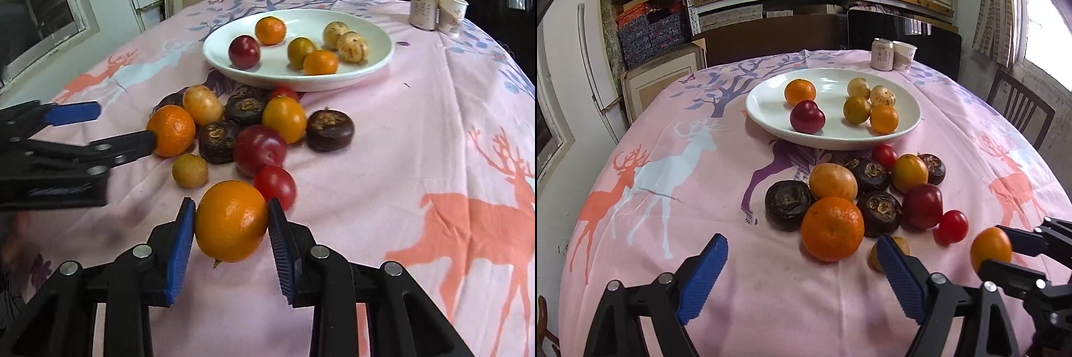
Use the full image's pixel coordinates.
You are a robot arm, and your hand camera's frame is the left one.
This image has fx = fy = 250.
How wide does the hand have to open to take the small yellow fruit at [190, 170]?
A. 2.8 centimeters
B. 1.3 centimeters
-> A
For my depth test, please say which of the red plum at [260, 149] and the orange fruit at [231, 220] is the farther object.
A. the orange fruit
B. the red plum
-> B
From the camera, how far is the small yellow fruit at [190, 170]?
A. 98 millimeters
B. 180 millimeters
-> B
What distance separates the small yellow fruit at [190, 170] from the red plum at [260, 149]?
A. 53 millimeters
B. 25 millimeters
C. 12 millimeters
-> A
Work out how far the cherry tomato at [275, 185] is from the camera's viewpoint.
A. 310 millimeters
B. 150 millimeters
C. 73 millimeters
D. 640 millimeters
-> B
